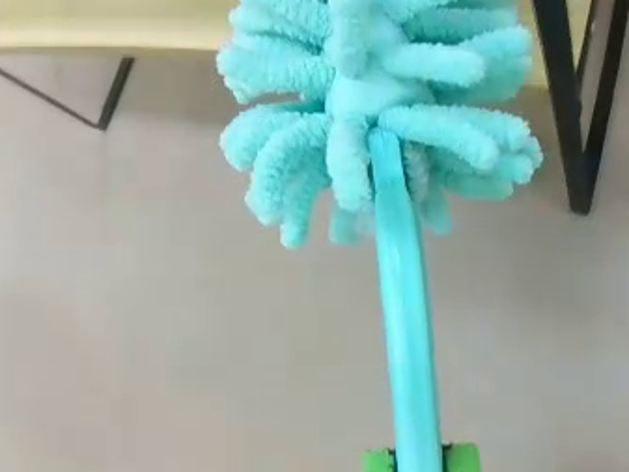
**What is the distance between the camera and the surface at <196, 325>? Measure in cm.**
Estimated at 46.7cm.

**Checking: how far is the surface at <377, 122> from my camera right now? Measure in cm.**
I'd estimate 14.7cm.

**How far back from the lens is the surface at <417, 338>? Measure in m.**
0.138m, roughly.

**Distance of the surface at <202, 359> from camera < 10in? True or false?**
false

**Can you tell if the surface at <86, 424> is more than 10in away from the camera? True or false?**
true

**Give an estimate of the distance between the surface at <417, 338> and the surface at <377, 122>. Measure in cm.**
4.8cm

